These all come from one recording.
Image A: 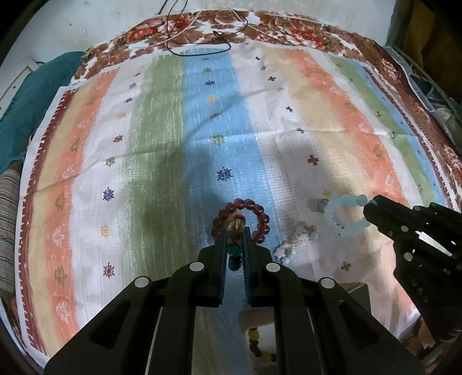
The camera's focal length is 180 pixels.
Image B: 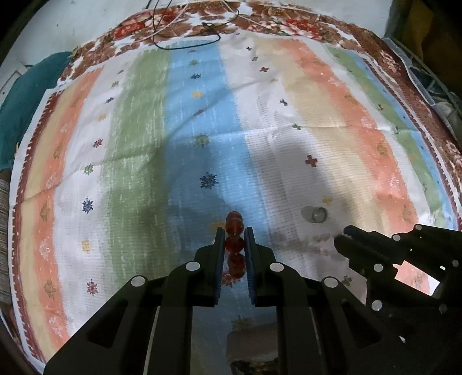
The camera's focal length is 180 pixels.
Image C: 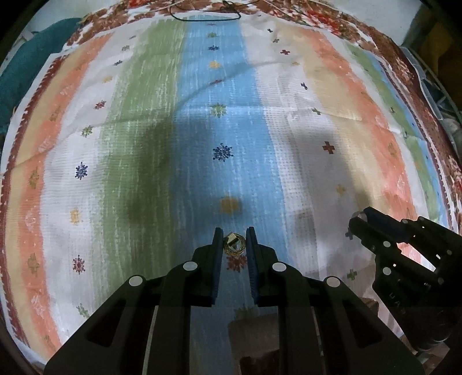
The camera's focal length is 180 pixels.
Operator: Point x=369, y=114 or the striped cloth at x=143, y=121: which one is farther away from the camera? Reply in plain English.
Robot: Point x=369, y=114 is deeper.
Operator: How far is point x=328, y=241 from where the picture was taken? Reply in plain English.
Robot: 17.9 cm from the camera.
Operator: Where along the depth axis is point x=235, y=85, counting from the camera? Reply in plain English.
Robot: Roughly 22.2 cm from the viewpoint.
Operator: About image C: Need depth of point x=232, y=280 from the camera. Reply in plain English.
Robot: Estimated at 16.0 cm.
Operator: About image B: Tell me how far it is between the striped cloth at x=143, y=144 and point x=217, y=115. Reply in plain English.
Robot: That's roughly 11.9 cm.
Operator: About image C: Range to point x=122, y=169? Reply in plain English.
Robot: The camera is 17.4 cm from point x=122, y=169.
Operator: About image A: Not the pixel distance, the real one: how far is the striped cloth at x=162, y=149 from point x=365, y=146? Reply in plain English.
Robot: Just about 39.0 cm.
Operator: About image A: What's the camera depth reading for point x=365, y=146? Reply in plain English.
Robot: Looks like 28.8 cm.
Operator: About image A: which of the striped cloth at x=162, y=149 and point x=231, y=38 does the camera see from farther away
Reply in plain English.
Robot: Point x=231, y=38 lies farther out.
